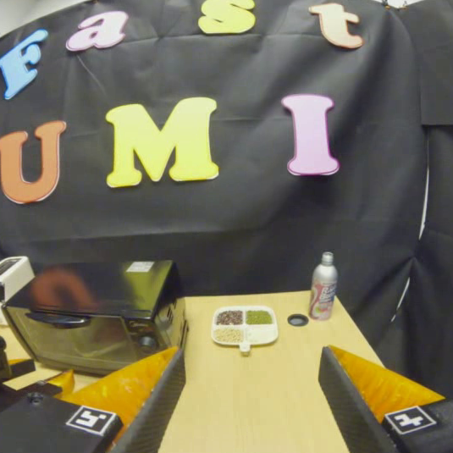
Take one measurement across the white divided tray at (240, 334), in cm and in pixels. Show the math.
True size ≈ 15.7 cm
Edges: (212, 329), (277, 329)
Size in the image = 277 - 212 = 65 px
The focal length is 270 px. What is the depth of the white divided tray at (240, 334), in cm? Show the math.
Depth = focal length × true size / size in the image = 270 × 15.7 / 65 = 65.2 cm
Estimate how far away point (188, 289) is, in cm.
83.7
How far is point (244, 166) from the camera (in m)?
0.732
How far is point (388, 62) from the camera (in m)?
0.633
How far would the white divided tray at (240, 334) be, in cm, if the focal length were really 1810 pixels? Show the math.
Depth = focal length × true size / size in the image = 1810 × 15.7 / 65 = 437.2 cm
